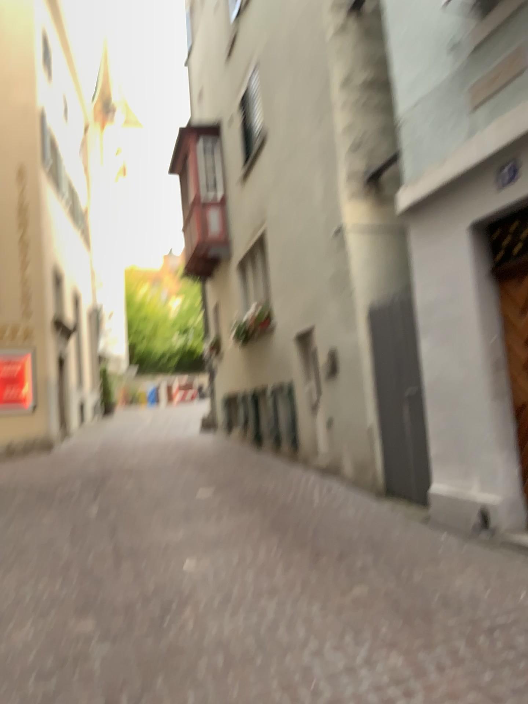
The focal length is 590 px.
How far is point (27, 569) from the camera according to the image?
177 inches

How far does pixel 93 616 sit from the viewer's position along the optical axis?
3.63 m

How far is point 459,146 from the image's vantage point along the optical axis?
4.55 metres

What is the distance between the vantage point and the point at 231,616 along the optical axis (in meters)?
3.49

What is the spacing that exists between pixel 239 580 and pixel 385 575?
0.98 metres

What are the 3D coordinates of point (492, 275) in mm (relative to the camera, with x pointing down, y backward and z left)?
(-575, -4555, -1743)

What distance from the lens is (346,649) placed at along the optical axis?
2.96m

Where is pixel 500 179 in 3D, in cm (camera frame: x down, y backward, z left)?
(-123, -427, -169)

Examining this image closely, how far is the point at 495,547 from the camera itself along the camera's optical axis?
4289 millimetres

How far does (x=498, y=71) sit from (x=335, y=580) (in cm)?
370

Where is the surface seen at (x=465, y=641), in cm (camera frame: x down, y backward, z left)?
(144, -294, -99)

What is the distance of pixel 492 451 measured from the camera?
4.45 metres

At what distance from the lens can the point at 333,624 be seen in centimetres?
325

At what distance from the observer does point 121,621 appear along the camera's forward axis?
3.54 metres
